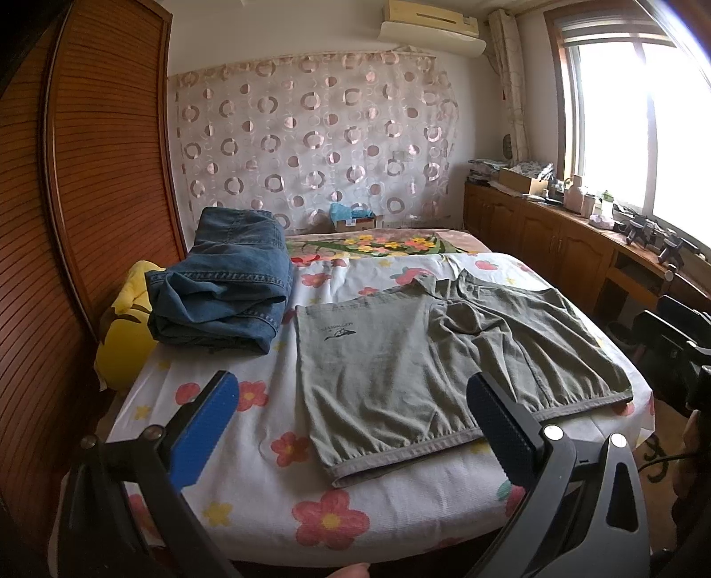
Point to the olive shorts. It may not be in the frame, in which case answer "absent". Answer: column 445, row 355
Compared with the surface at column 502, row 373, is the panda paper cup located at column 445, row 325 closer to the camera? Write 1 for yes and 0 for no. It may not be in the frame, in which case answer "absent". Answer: absent
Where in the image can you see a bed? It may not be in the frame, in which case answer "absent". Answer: column 249, row 497
